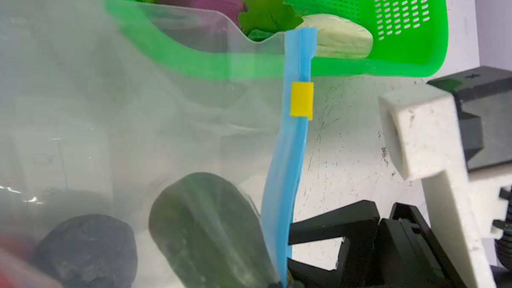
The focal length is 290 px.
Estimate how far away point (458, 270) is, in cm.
12.4
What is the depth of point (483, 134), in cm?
10.0
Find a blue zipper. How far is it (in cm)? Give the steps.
Pixel: (294, 151)
Edges: (272, 263), (305, 28)
Size in the image = √((305 − 272)² + (263 − 28)²) = 237 px
Real size ≈ 8.0 cm
Depth = focal length × real size ÷ size in the image = 290 × 8.0 ÷ 237 = 9.8 cm
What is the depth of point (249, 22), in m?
0.232
